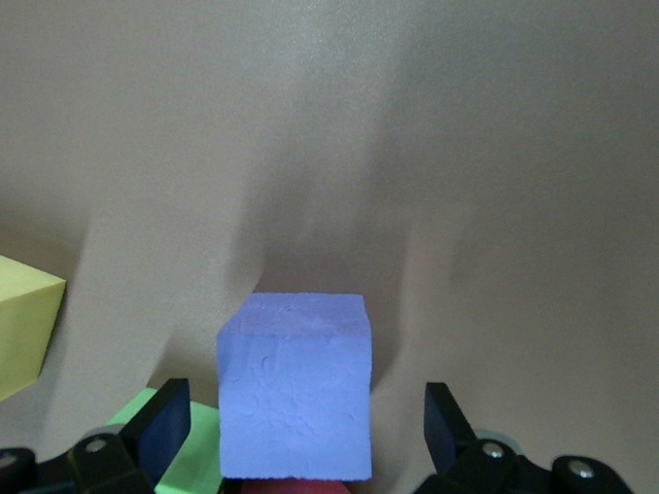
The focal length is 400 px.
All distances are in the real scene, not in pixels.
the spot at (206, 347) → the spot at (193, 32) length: 0.157 metres.
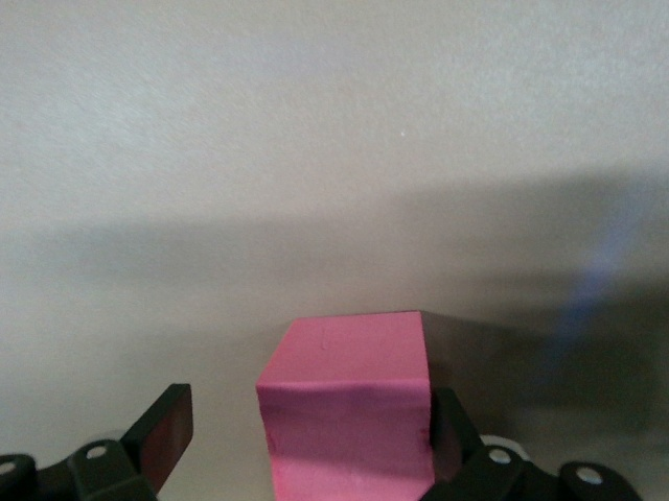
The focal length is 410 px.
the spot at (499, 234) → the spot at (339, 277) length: 0.073 metres.
